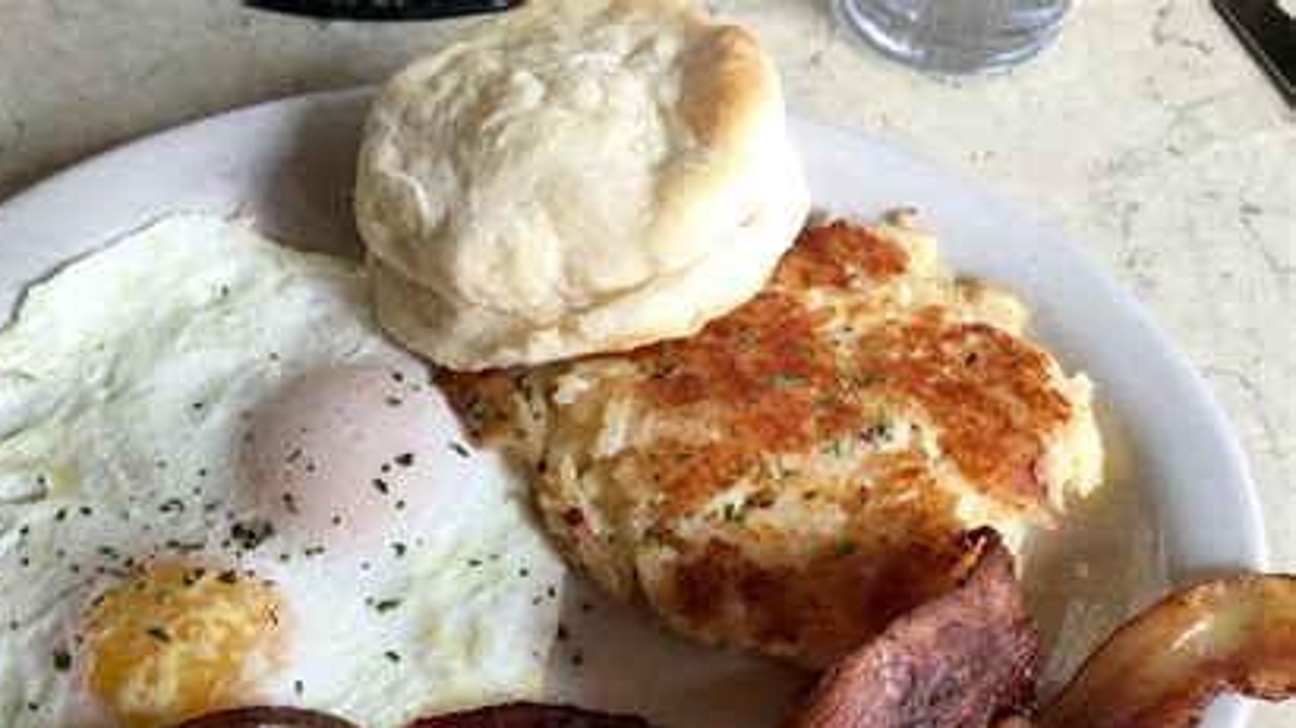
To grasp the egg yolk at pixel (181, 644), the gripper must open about 3.9 centimeters.
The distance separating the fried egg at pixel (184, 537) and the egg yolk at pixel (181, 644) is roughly 3.2 centimeters.
